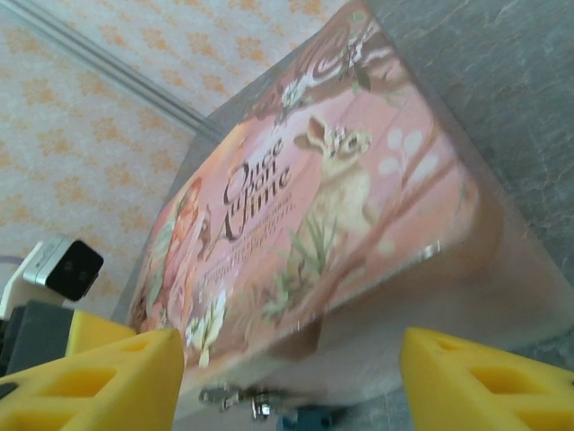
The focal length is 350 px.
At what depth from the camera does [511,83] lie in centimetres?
19.3

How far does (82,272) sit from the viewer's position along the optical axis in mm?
282

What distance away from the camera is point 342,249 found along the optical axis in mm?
110

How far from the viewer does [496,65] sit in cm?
20.7

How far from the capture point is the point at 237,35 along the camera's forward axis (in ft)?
1.79

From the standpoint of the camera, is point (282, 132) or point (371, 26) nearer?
point (371, 26)

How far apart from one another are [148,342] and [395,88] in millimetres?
113

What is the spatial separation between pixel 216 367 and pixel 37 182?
0.66m

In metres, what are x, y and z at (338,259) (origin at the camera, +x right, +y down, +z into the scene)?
(0.015, 0.014, 0.109)

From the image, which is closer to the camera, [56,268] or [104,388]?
[104,388]

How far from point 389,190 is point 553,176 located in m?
0.10

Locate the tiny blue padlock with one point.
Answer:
(309,419)

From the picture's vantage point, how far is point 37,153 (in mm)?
633

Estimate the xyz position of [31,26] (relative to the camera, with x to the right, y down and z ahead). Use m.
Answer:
(-0.475, -0.341, 0.639)

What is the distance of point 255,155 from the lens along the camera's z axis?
0.658ft

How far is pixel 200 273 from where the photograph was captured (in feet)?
0.62

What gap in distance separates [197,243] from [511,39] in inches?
8.83
